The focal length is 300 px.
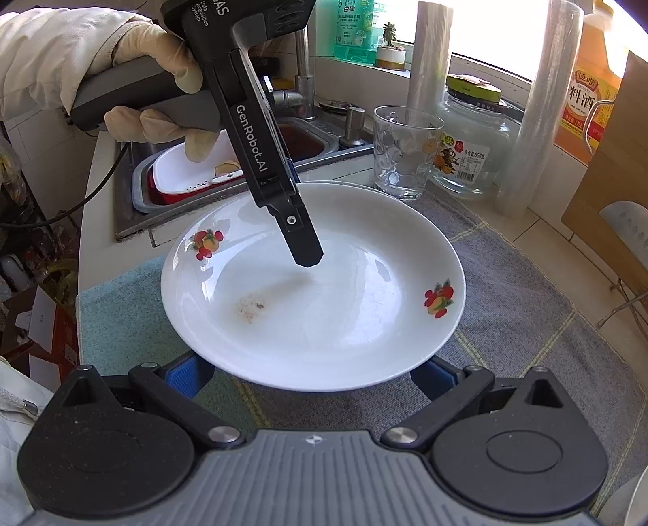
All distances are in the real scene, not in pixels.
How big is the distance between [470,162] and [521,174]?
0.069 meters

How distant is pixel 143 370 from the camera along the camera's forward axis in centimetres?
8.2

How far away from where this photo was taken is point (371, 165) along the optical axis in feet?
1.299

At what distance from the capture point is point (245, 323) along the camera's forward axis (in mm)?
144

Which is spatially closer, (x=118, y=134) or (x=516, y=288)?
(x=118, y=134)

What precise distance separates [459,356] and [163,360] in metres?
0.222

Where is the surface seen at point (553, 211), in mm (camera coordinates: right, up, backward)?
(336, 93, -315)

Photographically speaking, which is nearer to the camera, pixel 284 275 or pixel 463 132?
pixel 284 275

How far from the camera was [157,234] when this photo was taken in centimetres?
30.2

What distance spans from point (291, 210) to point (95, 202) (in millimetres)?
386

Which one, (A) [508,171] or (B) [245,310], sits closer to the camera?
(B) [245,310]

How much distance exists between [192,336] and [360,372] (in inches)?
2.74

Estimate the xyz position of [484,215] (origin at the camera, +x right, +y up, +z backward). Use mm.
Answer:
(214, 78, -329)

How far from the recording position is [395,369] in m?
0.109

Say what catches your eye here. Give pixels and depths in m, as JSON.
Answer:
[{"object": "plate", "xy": [344, 290], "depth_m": 0.165}]

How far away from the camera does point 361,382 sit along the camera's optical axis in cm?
10.5

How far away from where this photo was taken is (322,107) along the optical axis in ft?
1.815

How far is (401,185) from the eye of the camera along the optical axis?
1.041ft
